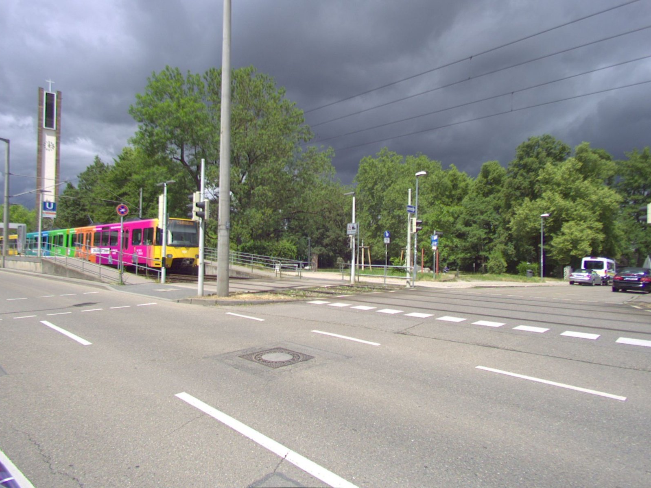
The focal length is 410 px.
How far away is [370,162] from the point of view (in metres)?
73.7

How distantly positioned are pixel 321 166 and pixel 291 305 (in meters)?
29.8

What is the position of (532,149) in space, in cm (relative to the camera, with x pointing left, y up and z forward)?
(-2735, 1220, 5626)

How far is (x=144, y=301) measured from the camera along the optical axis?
11629mm

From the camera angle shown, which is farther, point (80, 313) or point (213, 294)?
point (213, 294)

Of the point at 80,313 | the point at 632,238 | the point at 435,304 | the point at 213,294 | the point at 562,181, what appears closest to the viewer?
the point at 80,313

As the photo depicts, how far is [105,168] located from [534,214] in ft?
175

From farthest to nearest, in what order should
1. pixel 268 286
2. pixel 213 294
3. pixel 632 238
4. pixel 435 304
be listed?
pixel 632 238 → pixel 268 286 → pixel 213 294 → pixel 435 304

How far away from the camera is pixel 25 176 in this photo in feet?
98.3

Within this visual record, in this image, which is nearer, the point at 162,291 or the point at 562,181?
the point at 162,291

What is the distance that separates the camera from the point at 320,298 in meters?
12.6

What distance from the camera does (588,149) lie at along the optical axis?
49.7 m

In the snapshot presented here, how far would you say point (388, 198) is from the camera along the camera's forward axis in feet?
222

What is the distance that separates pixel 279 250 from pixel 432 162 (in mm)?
52421

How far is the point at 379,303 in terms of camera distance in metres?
11.5

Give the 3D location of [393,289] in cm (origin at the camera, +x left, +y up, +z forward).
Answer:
(-272, -180, 1663)

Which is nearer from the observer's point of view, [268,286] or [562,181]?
[268,286]

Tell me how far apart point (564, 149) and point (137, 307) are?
194 feet

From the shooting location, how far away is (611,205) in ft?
150

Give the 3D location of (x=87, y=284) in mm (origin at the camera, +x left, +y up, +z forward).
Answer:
(9668, -1618, 15814)

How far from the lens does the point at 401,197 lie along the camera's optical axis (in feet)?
217

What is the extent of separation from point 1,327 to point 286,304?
6252 mm

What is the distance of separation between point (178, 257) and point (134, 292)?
36.4 feet
